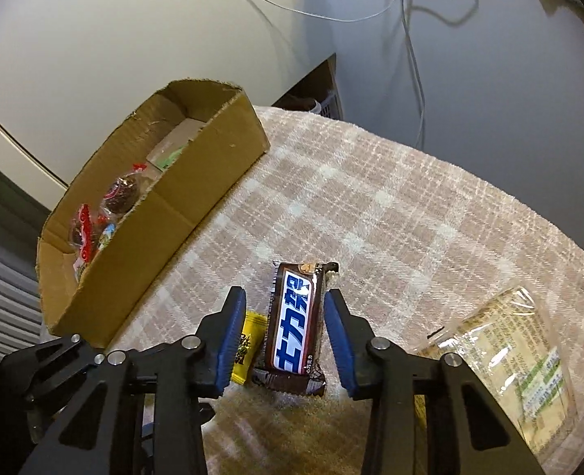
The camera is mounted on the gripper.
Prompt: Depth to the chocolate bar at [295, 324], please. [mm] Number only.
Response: 125

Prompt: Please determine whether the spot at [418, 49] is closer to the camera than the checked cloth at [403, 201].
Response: No.

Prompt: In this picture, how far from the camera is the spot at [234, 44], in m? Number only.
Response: 0.327

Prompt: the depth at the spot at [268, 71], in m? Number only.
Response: 0.412

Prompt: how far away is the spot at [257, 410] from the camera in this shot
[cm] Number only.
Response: 12.5

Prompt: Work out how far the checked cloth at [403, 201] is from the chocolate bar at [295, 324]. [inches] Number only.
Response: 4.2

